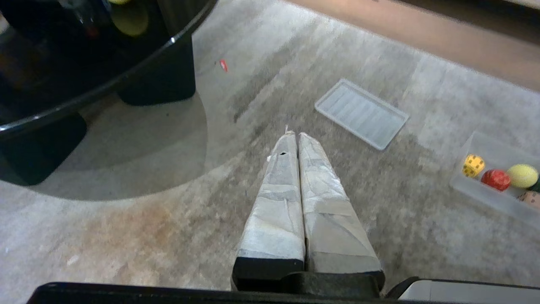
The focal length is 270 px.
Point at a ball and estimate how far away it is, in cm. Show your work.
Pixel: (522, 172)
Edges: (519, 164), (528, 187)
Apparent size = sqrt((528 - 519)^2 + (187 - 164)^2) = 25 px
Real size: about 6.4 cm
Distance = focal length * real size / apparent size = 270 * 6.4 / 25 = 69.1 cm
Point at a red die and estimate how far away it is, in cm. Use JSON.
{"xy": [495, 178], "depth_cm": 74.1}
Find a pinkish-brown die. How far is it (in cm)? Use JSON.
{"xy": [529, 196], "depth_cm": 71.6}
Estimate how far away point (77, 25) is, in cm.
46.7
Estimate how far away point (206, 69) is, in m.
1.02
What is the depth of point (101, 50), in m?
0.43
